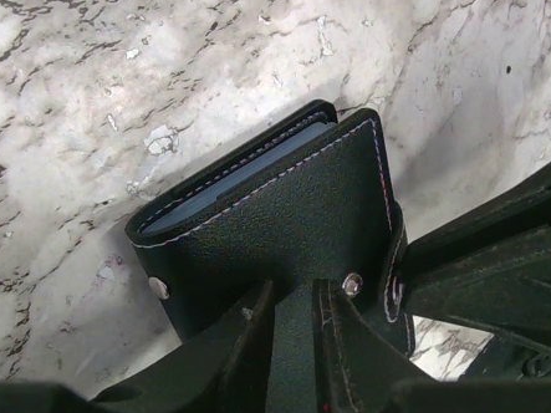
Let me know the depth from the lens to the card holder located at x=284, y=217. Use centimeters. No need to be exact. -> The card holder located at x=284, y=217 sits about 15 cm away.
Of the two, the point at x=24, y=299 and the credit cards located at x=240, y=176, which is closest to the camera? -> The nearer one is the point at x=24, y=299.
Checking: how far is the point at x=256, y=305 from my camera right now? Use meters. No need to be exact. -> 0.12 m.
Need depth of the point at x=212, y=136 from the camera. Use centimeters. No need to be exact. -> The point at x=212, y=136 sits about 14 cm away.
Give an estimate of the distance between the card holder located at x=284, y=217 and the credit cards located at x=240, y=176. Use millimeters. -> Estimated: 16 mm.
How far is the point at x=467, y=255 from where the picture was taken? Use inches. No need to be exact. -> The point at x=467, y=255 sits about 6 in away.
